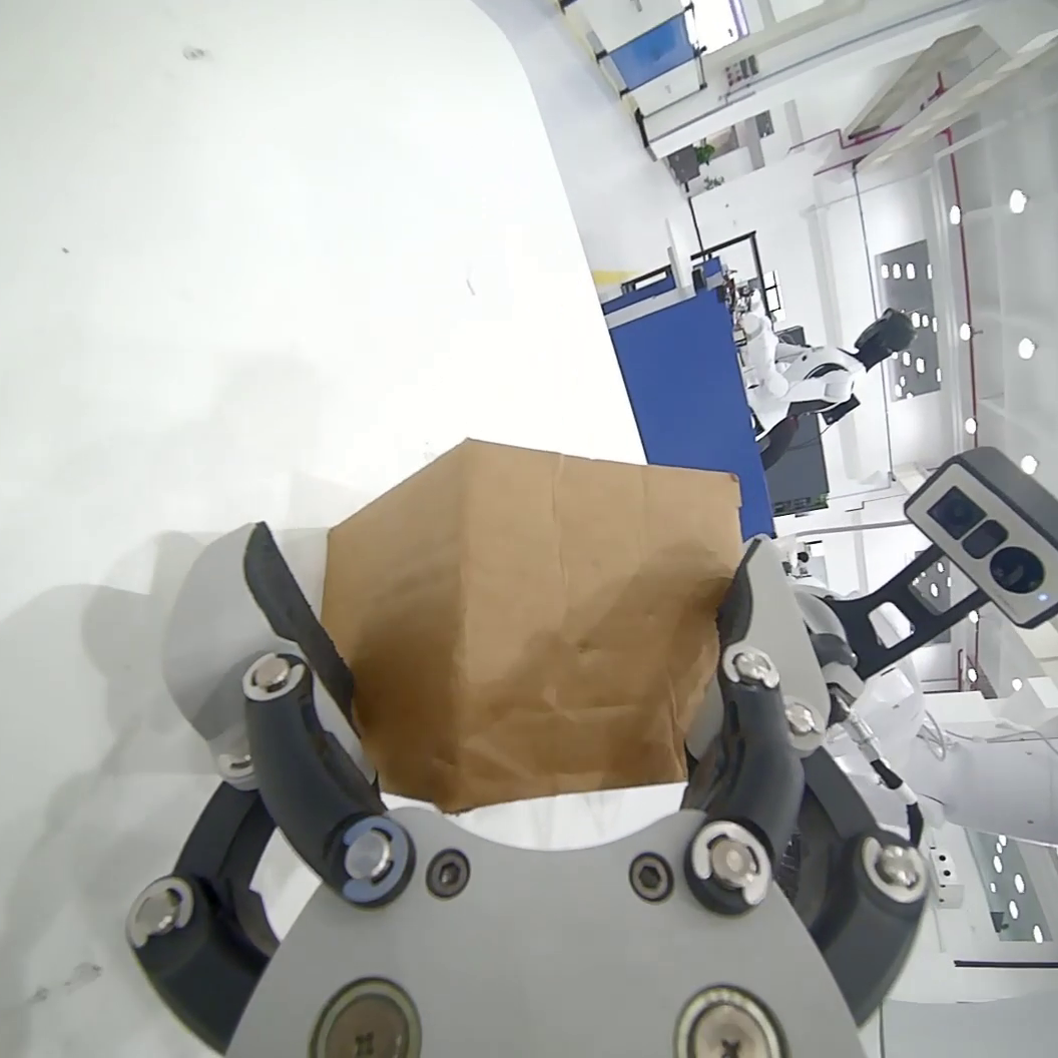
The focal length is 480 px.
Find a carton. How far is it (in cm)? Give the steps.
Location: (522, 622)
Edge pixels: (501, 803), (546, 452)
Size in pixels = sqrt((546 - 501)^2 + (803 - 452)^2) = 354 px
True size: about 8.1 cm
Distance = focal length * true size / size in pixels = 480 * 8.1 / 354 = 11.0 cm
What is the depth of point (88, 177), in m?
0.11
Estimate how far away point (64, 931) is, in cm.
8.7
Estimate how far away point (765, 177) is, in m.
6.62
